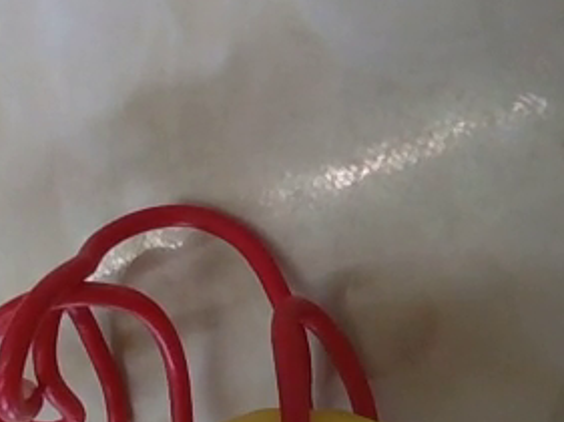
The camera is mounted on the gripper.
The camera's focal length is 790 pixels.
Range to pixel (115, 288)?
The depth is 0.108 metres.
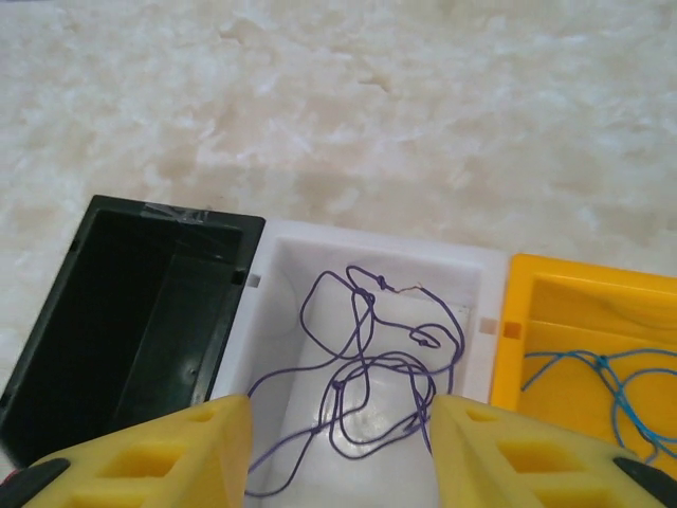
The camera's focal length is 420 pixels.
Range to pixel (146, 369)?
The depth is 0.291 metres.
